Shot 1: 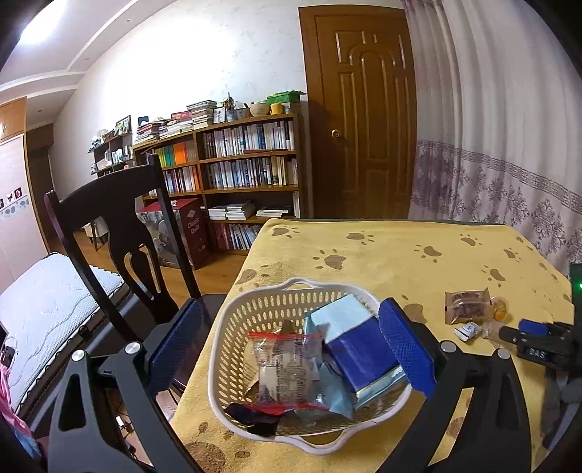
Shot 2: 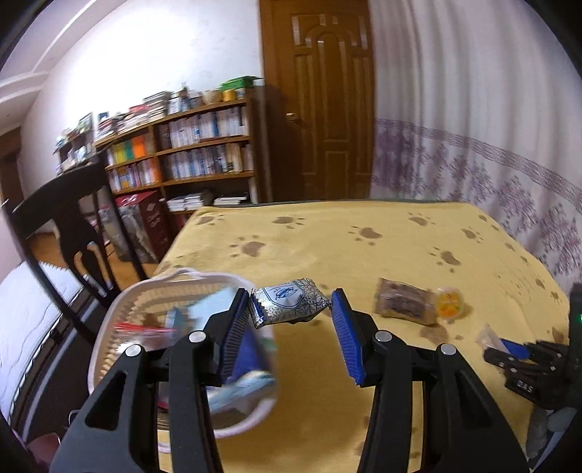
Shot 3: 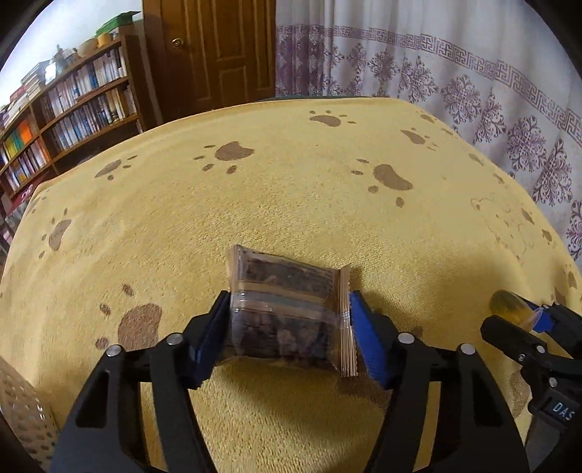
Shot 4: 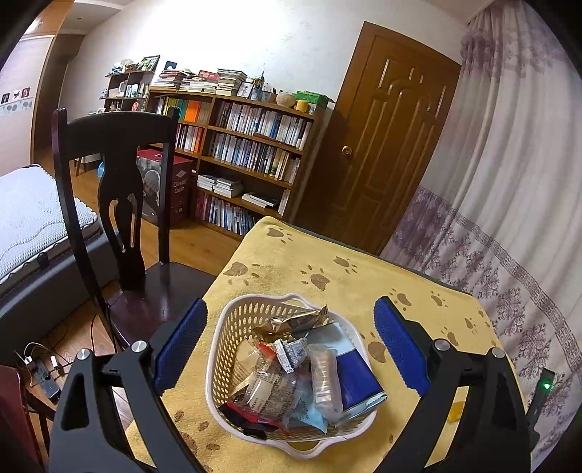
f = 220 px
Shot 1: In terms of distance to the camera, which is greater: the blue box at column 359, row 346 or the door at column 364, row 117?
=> The door.
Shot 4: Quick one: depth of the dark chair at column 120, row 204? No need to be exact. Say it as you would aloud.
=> Forty-eight centimetres.
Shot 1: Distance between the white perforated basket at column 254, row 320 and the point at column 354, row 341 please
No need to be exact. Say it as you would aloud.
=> Twelve centimetres.
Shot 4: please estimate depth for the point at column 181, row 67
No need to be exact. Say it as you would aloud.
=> One hundred fifty-one centimetres.
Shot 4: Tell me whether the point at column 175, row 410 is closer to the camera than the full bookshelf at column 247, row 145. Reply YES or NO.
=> YES.
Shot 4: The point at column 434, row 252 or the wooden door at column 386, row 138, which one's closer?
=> The point at column 434, row 252.
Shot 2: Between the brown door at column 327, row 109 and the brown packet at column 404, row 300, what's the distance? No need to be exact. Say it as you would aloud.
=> One hundred fifty-six centimetres.
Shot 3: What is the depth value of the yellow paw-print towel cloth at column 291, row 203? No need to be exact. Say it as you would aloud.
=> Eighteen centimetres.
